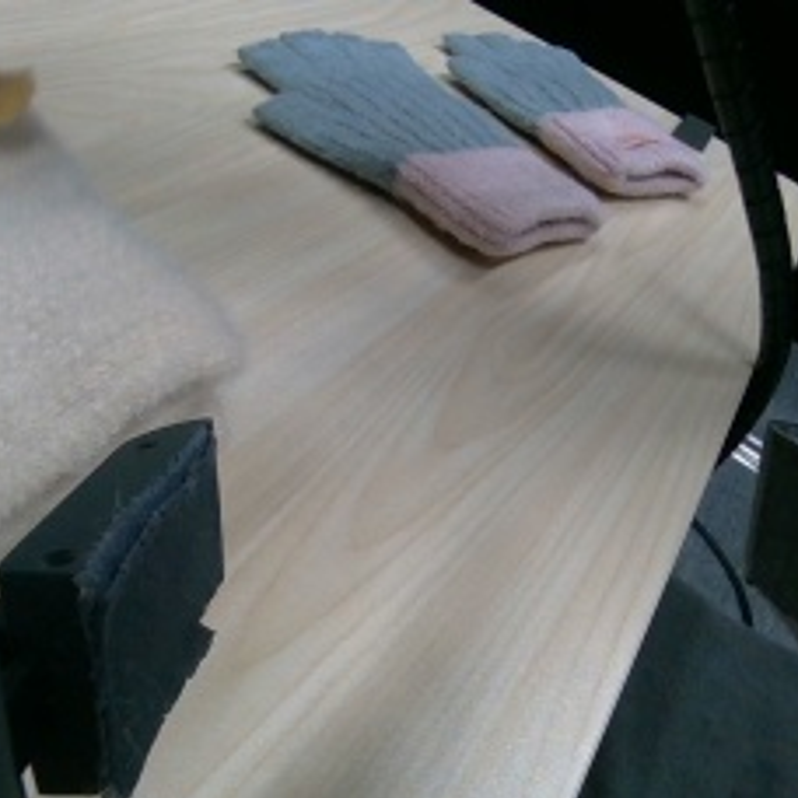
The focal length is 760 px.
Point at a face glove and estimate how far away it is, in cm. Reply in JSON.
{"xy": [362, 110], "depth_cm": 30.6}
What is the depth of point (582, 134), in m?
0.348
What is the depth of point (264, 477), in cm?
18.1
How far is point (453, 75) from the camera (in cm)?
38.0
